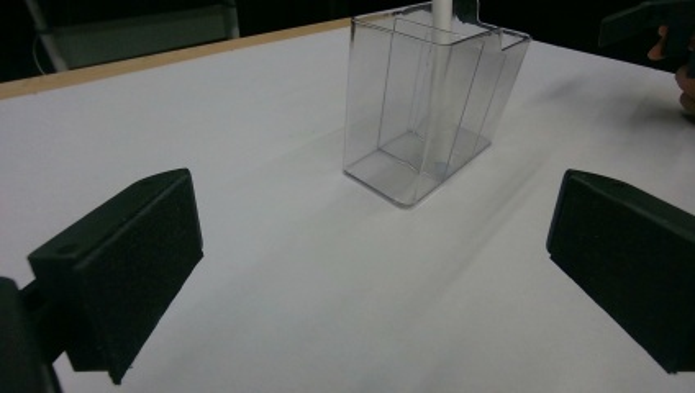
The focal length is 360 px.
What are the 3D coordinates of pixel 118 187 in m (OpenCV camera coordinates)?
(-0.148, -0.005, 0.230)

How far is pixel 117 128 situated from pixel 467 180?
11.01 inches

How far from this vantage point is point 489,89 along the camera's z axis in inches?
9.00

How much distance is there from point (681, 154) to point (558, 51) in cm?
29.7

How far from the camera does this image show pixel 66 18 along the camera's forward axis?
145.0 centimetres

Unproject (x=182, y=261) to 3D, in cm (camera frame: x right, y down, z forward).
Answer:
(-3.7, 1.5, 8.0)

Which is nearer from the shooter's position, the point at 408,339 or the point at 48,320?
the point at 48,320

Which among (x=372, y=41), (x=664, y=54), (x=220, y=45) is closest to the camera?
(x=372, y=41)

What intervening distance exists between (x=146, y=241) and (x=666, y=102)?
1.723 ft

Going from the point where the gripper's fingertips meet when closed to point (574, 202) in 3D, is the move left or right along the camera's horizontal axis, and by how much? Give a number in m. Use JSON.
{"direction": "right", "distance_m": 0.042}

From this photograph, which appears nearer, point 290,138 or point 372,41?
point 372,41

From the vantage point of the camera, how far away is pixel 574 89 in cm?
41.1

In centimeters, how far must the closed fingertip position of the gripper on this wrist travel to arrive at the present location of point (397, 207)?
12.0

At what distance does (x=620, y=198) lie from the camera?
0.234 feet

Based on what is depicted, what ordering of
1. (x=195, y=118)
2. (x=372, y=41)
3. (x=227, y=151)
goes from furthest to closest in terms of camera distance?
(x=195, y=118), (x=227, y=151), (x=372, y=41)

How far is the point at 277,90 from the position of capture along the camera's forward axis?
0.359 metres

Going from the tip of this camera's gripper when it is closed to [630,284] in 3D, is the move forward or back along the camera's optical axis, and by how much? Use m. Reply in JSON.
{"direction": "back", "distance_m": 0.043}

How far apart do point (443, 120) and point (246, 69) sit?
0.279 metres

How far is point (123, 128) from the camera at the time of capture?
0.944ft

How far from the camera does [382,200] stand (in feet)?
0.771

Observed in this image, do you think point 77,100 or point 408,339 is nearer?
point 408,339

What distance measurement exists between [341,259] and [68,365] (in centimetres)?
12.2

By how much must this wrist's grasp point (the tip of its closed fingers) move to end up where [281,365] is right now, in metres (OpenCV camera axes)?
(-0.037, 0.064, 0.033)

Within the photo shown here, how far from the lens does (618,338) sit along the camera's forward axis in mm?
163

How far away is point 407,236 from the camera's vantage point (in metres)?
0.209

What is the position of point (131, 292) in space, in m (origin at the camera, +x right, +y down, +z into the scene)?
(-0.039, 0.017, 0.064)

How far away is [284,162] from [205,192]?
60 millimetres
